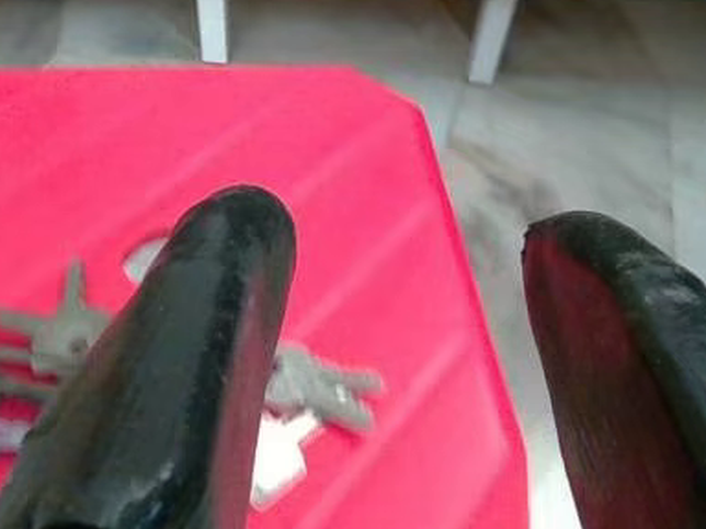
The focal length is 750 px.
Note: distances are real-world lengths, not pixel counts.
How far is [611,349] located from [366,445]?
18.6 centimetres

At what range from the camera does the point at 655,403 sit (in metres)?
0.06

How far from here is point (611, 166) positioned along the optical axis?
100.8 centimetres

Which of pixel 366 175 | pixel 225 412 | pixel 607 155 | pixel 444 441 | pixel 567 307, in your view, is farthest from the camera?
pixel 607 155

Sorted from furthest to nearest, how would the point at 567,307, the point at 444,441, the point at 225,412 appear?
the point at 444,441 → the point at 567,307 → the point at 225,412

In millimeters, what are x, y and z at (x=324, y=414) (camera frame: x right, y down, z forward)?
(-10, 49, 250)

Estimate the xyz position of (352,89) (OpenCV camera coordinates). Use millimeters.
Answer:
(-1, -90, 372)

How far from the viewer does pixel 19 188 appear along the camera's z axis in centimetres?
31.2

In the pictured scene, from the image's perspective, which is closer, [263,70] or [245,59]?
[263,70]

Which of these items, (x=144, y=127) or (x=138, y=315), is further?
(x=144, y=127)

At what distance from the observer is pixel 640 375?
6.6 centimetres

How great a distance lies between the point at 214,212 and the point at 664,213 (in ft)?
3.19

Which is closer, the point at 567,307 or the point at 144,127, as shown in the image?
the point at 567,307

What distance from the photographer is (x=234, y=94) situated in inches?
14.21

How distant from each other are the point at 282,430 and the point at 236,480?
179 mm

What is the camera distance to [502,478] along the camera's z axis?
252 mm

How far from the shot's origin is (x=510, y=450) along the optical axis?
0.846 feet

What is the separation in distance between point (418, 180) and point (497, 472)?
13.8cm

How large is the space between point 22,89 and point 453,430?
260 mm

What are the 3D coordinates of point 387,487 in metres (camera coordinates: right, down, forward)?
(0.011, 0.071, 0.241)

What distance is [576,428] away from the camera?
3.25 inches

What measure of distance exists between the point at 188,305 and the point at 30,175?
283mm

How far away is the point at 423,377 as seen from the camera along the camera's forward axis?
269mm
